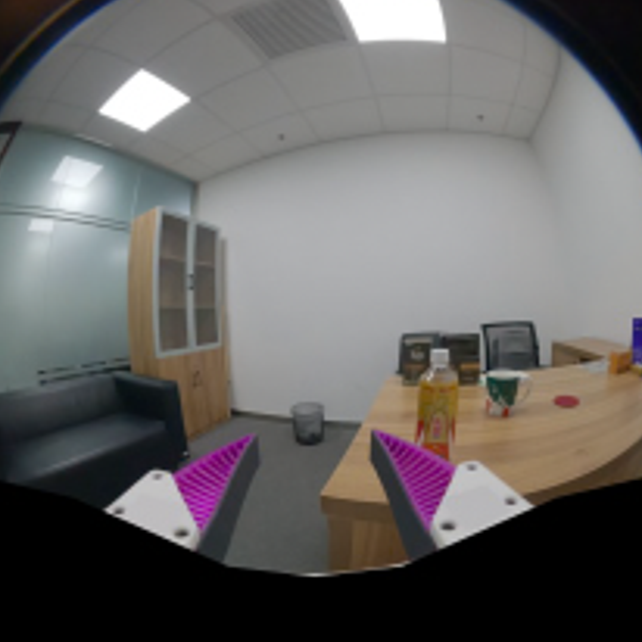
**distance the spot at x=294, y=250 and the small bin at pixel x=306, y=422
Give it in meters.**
approximately 1.37 metres

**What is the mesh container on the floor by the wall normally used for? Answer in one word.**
Rubbish

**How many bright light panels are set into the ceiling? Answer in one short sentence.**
There are two bright light panels in the ceiling.

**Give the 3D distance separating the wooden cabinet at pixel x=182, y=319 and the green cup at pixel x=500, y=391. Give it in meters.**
approximately 2.03 metres

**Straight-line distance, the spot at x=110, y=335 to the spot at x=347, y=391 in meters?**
approximately 1.94 metres

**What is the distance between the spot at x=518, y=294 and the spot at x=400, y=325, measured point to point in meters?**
approximately 1.03 metres

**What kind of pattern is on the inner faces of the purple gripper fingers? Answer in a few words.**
Parallel ridges or stripes

